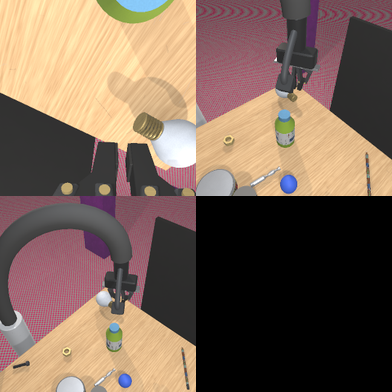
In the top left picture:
<question>Which of the surface at (168, 167) or the surface at (62, 6) is the shorter distance from the camera?</question>
<answer>The surface at (62, 6)</answer>
<question>Which of the surface at (71, 144) or the surface at (81, 25) is the shorter distance from the camera?</question>
<answer>The surface at (81, 25)</answer>
<question>What's the as-the-crow-flies distance from the surface at (71, 144) to the bulb at (172, 139)? Use mm.</question>
<answer>Approximately 540 mm</answer>
<question>How far into the scene is the bulb at (172, 139), counting from the camera? Use mm.</question>
<answer>Approximately 208 mm</answer>
<question>Find the distance between the surface at (85, 61) and the camera. Use mm.</question>
<answer>Approximately 222 mm</answer>
<question>Estimate how far from the lens the surface at (163, 133) is. Use mm.</question>
<answer>Approximately 213 mm</answer>
